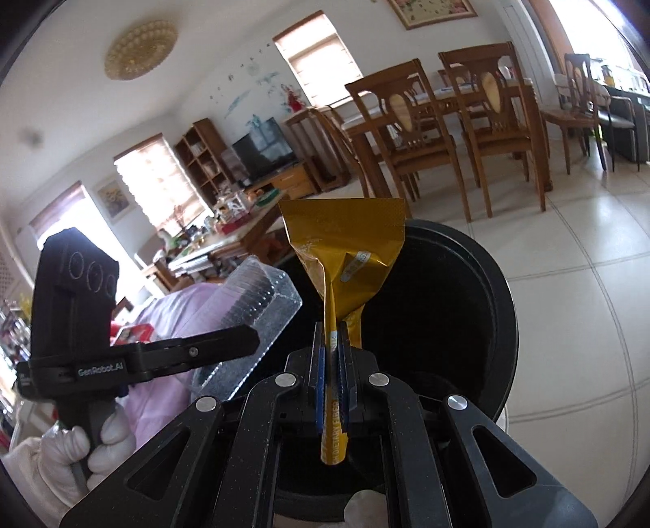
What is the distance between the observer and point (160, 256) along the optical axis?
280.5cm

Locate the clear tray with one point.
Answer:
[260, 301]

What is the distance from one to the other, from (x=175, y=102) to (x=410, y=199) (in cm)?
445.2

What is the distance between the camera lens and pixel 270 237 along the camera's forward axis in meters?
2.232

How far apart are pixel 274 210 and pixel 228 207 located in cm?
62.0

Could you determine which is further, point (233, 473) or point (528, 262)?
point (528, 262)

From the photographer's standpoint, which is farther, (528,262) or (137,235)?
(137,235)

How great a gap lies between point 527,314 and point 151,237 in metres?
4.336

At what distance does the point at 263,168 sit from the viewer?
3514 millimetres

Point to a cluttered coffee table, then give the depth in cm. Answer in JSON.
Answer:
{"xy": [228, 240], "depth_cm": 187.5}

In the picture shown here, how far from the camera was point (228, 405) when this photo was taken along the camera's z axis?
7.2 cm

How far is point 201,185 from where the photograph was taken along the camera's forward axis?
13.246ft

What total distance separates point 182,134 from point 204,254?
11.245 ft

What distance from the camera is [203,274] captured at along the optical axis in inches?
95.60

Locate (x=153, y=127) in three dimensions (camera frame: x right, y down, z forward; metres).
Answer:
(-3.140, -2.655, 3.228)

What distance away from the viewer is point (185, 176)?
3.831m

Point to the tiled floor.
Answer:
(577,309)

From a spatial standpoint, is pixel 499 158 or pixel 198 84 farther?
pixel 198 84

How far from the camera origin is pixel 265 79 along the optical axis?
2782mm

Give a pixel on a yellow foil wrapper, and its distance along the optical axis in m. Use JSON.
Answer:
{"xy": [345, 244], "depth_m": 0.147}

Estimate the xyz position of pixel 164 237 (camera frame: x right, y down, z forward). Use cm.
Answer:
(-245.2, -53.4, 324.6)
